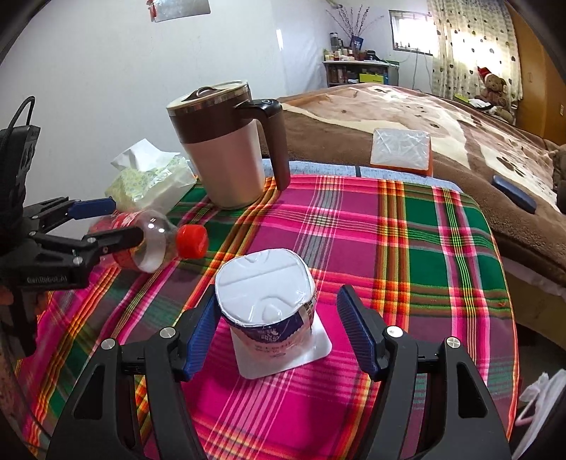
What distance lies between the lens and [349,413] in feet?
0.290

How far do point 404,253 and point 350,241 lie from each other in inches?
1.95

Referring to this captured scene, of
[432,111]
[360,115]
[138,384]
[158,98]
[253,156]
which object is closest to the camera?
[138,384]

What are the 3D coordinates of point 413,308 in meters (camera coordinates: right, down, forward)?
(0.097, 0.051, 0.127)

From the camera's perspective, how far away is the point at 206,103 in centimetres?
15.4

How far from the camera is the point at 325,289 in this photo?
0.154 m

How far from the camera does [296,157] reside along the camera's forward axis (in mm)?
443

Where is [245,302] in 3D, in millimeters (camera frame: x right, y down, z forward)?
(-14, 29, 92)

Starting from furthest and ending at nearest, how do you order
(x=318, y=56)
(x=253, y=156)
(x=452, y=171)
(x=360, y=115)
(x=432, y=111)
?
(x=318, y=56)
(x=432, y=111)
(x=360, y=115)
(x=452, y=171)
(x=253, y=156)

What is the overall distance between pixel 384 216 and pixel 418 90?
7.875ft

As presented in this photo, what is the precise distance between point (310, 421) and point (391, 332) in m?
0.075

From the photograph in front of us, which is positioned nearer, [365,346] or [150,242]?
[365,346]

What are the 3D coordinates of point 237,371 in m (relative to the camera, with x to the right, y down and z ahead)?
(-0.026, 0.087, 0.119)

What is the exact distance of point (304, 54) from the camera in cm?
144.8

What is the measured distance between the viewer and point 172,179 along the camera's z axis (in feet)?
0.829

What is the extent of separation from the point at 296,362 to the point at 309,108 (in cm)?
72.4

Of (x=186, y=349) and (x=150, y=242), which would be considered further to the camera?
(x=150, y=242)

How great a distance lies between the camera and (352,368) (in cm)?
10.9

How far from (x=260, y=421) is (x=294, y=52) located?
6.912ft

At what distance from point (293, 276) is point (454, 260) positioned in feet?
0.501

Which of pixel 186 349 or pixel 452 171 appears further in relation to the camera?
pixel 452 171

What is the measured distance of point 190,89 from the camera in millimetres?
974

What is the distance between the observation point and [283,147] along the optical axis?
7.40 inches
